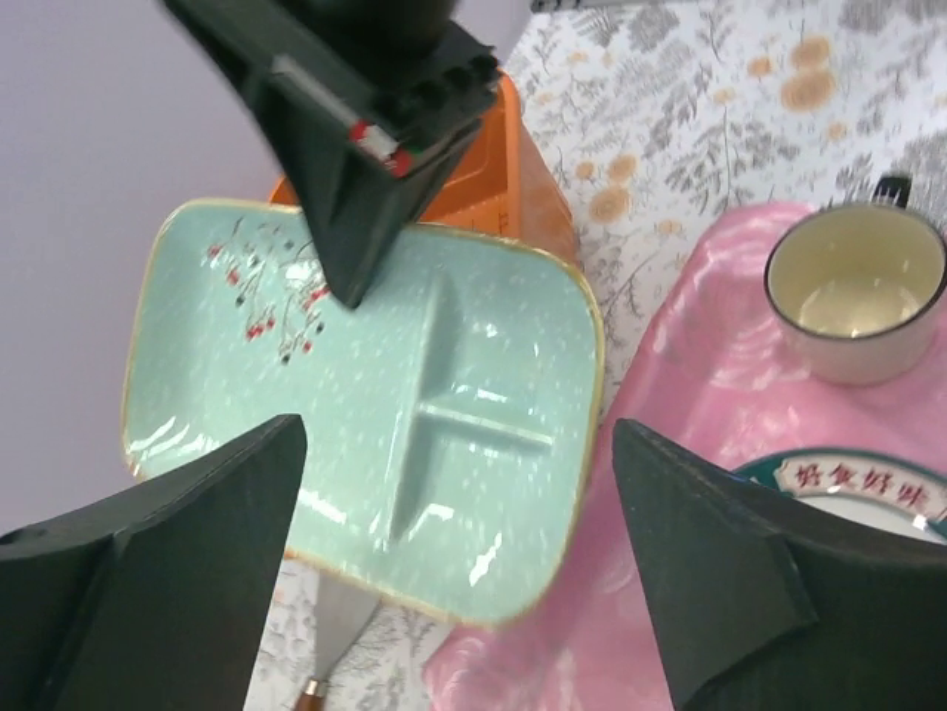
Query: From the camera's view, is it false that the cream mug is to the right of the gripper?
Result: no
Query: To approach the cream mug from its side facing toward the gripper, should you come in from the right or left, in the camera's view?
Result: left
